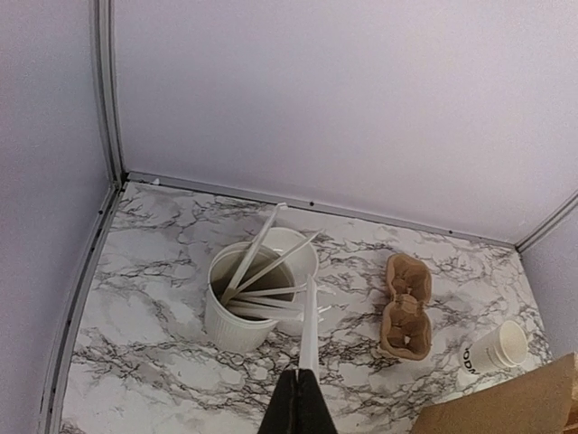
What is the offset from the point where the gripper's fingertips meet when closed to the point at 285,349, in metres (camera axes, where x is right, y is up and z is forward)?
(-0.015, -0.148, 0.365)

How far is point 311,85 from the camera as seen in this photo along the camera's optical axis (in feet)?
1.535

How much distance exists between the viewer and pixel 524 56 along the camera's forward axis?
38.2 cm

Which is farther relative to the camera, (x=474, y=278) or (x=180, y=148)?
(x=474, y=278)

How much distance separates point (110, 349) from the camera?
0.374 metres

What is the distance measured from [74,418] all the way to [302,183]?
602 millimetres

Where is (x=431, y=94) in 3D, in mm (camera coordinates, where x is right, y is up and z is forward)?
(241, 226, 470)

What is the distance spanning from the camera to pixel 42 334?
0.340 meters

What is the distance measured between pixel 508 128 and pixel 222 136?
58.2 cm

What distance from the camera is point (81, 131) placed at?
410 mm

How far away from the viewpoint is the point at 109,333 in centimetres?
38.7

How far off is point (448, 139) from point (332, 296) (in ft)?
1.261

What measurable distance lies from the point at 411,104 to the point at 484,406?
0.493 m

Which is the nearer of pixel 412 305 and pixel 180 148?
pixel 412 305

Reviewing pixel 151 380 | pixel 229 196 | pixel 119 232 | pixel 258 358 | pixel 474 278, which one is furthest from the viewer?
pixel 474 278

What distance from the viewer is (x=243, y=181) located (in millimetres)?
637

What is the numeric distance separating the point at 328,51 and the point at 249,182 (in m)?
0.318

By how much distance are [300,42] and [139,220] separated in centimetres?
41.5

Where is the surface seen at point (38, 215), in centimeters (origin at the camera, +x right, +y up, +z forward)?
(-35.9, 1.0, 32.3)

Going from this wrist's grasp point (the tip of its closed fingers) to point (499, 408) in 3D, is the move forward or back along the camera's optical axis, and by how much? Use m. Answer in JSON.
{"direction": "forward", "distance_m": 0.179}

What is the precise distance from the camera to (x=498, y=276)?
71.2 centimetres

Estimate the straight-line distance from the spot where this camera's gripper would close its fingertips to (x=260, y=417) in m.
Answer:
0.373

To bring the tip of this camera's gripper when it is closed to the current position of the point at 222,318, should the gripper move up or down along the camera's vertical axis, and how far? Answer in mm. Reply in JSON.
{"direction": "down", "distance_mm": 57}

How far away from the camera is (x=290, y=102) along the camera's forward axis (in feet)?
1.620

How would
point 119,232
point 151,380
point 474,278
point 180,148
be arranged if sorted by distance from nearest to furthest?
point 151,380
point 119,232
point 180,148
point 474,278

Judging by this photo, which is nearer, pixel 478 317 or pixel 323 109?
pixel 323 109

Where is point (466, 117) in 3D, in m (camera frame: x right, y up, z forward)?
(0.331, 0.203, 0.500)
